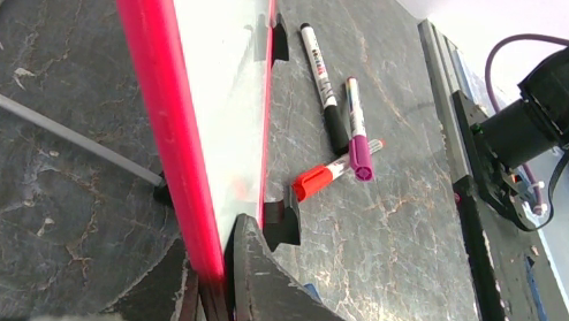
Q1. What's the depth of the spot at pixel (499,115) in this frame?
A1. 57.5 cm

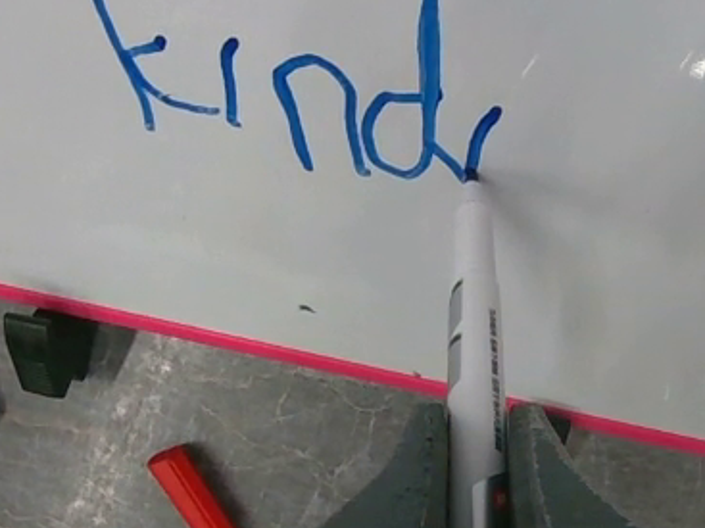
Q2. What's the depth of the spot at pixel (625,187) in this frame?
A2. 17.5 cm

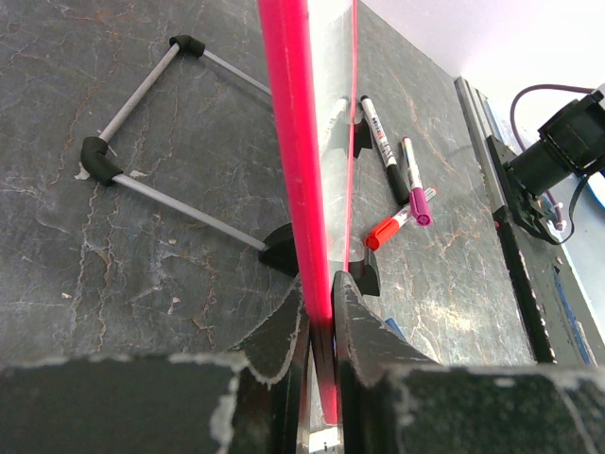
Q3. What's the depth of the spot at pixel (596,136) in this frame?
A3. 45.4 cm

